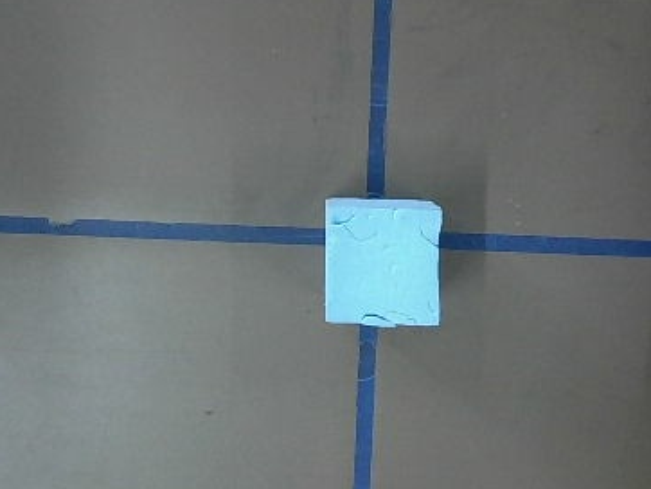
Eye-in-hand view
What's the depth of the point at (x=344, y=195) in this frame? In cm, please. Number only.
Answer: 47.9
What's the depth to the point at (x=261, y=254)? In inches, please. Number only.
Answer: 19.1
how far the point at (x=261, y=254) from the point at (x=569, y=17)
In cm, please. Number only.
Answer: 21.7
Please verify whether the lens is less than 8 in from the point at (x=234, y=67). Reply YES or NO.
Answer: NO
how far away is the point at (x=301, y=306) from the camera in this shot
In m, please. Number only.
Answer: 0.489
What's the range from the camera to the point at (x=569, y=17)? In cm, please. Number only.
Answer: 46.3
